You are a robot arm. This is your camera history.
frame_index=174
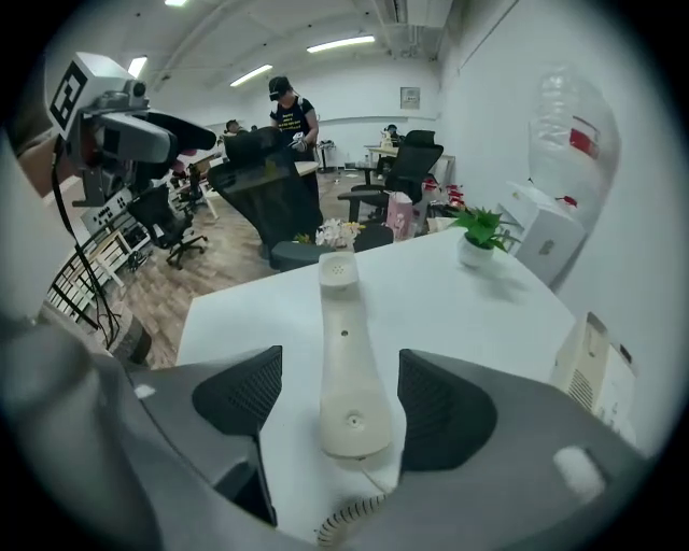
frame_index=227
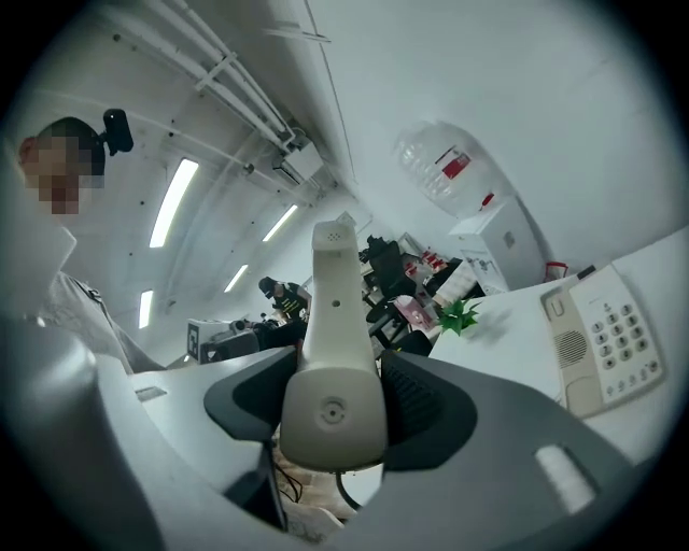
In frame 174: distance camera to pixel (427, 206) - 109 centimeters
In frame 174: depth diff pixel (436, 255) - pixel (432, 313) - 8 centimeters
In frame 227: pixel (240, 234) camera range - 371 centimeters
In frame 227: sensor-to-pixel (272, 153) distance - 224 centimeters
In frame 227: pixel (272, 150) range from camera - 217 centimeters
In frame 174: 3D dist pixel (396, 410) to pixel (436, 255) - 24 centimeters
